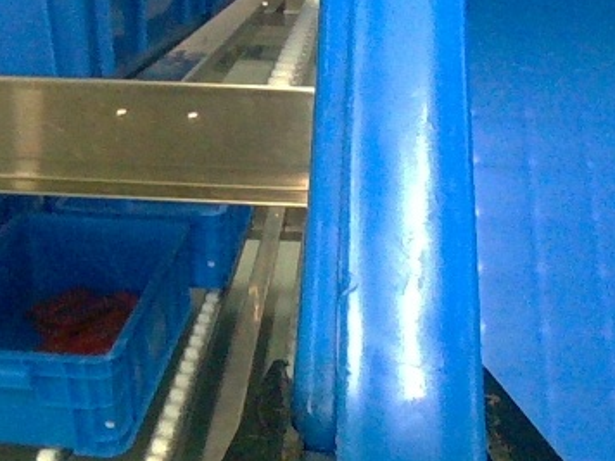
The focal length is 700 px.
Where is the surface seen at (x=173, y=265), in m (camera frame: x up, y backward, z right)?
(-0.054, -1.091, -0.208)

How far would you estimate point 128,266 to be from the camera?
117.8 centimetres

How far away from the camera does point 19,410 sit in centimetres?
90.8

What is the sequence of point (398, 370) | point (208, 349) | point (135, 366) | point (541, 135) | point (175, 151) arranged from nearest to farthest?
point (398, 370) < point (541, 135) < point (175, 151) < point (135, 366) < point (208, 349)

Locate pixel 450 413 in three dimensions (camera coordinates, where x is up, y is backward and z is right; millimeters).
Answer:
(-19, -73, 15)

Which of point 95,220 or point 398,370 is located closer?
point 398,370

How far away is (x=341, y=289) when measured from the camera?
8.2 cm

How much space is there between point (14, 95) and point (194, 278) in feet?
2.518

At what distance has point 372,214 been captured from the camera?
0.276 ft

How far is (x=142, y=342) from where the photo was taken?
3.189ft

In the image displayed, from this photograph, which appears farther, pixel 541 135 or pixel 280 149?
pixel 280 149

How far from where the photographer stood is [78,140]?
19.99 inches

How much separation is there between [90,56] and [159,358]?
60.4cm

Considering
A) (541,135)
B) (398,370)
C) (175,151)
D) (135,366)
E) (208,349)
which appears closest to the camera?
(398,370)

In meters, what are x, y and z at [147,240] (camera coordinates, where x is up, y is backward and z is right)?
(-0.017, -1.157, -0.263)

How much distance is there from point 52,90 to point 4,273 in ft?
2.395

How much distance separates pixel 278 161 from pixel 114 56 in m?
0.170

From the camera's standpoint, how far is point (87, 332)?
110.5 cm

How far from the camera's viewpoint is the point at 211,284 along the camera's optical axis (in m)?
1.242

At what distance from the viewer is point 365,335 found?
7.8 centimetres

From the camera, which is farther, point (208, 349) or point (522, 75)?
point (208, 349)

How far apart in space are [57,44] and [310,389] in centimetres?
52.6

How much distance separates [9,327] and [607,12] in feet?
3.519
